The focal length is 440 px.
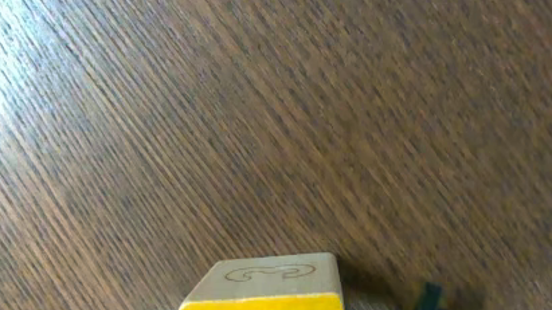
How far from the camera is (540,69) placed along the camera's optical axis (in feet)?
0.321

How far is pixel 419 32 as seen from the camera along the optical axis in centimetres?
10.0

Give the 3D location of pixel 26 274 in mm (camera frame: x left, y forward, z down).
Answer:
(64, 110, 31)

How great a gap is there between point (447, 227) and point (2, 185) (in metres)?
0.111

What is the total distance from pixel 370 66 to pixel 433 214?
0.121 feet

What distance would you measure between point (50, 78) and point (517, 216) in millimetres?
116

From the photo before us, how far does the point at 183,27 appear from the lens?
105 millimetres

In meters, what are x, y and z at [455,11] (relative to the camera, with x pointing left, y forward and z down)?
(-0.040, 0.099, -0.032)

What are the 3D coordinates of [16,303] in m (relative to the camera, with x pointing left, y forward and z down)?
(0.067, 0.110, 0.039)

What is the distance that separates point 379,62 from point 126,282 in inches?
3.20

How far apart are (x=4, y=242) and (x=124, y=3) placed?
6.8cm

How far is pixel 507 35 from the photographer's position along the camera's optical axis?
0.323ft

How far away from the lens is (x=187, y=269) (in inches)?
4.17

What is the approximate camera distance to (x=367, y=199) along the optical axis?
0.102m

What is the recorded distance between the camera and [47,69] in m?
0.108

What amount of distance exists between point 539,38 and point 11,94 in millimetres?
126

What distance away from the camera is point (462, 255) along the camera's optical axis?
0.328ft

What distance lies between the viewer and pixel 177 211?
10.6 cm
